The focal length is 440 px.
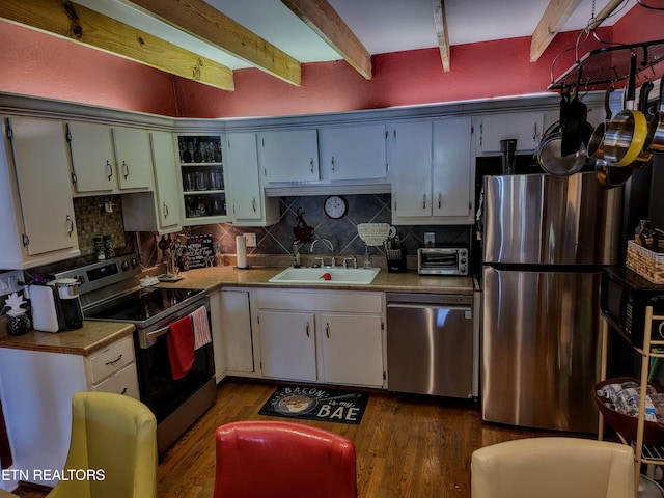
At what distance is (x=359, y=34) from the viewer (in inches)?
114

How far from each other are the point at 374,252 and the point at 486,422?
1.49 meters

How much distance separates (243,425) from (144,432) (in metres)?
0.34

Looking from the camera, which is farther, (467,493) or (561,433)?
(561,433)

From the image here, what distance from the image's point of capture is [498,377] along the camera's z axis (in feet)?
9.05

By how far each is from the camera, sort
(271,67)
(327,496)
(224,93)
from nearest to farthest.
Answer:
1. (327,496)
2. (271,67)
3. (224,93)

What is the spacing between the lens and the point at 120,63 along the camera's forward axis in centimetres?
318

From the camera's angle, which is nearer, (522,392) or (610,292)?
(610,292)

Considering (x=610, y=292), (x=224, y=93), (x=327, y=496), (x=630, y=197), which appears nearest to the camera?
(x=327, y=496)

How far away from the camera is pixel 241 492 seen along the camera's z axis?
133 cm

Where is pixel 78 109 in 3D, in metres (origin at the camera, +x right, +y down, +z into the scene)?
(-1.44, -0.79, 2.51)

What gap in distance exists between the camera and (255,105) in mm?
3754

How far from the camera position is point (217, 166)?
3621mm

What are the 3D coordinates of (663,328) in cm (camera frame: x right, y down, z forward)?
(129, 31, 172)

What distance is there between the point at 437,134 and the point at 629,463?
235 cm

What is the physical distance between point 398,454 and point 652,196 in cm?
203

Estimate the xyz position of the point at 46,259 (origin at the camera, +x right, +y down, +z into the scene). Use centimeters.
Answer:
(-151, 6, 234)

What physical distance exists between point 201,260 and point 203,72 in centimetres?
154

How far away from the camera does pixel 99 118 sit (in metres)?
2.66

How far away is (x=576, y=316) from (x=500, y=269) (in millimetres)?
500

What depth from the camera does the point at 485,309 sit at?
2.73 meters

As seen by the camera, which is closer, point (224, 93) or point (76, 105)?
point (76, 105)

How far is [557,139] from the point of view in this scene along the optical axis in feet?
7.67
